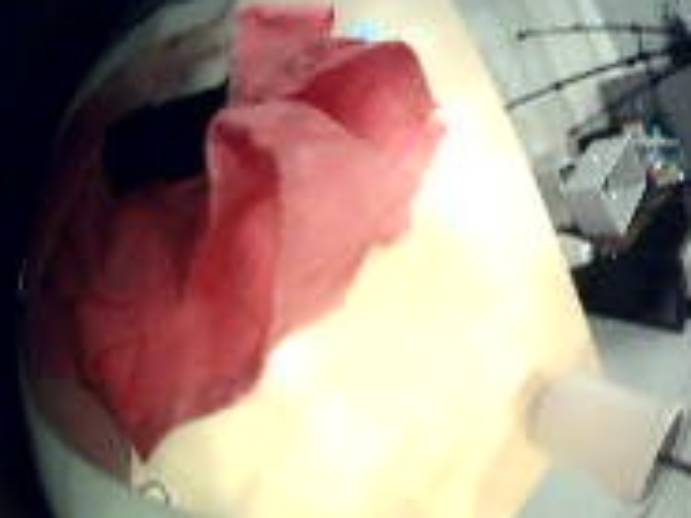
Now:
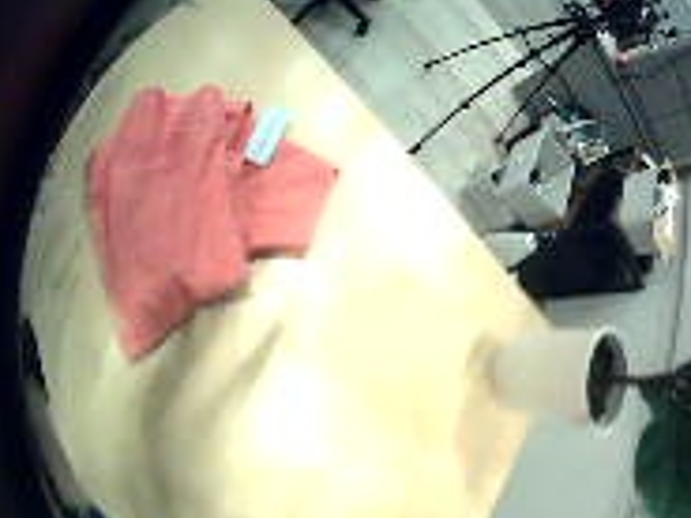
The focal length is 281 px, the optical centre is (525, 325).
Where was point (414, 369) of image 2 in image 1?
[456, 400]
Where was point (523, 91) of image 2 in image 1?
[611, 91]
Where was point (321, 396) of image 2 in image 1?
[336, 420]
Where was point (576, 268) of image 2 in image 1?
[621, 292]
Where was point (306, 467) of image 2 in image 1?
[303, 496]
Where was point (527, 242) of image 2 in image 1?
[582, 251]
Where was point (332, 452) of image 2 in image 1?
[338, 484]
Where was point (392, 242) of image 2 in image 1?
[470, 237]
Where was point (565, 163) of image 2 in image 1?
[637, 178]
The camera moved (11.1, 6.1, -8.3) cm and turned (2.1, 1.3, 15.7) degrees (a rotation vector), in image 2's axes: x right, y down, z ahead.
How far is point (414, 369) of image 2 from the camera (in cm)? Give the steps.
Same point in image 1: (456, 400)
Lens distortion: small
Without the rotation = (456, 400) rotated by (-2.1, -1.3, -15.7) degrees = (473, 429)
Disparity in y = 429 - 369 = 60 px
Pixels from centre = 429 - 325 = 104 px
Depth = (focal length · move down - pixels from centre · move ahead) / disparity = (281 · 6.1 - 104 · (-8.3)) / 60 = (1714.1 - (-863.2)) / 60 = 2577.3 / 60 = 43.0 cm
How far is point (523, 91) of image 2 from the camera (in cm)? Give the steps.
Same point in image 1: (611, 91)
Lens distortion: too large to triangulate
Depth ≈ 163.3 cm
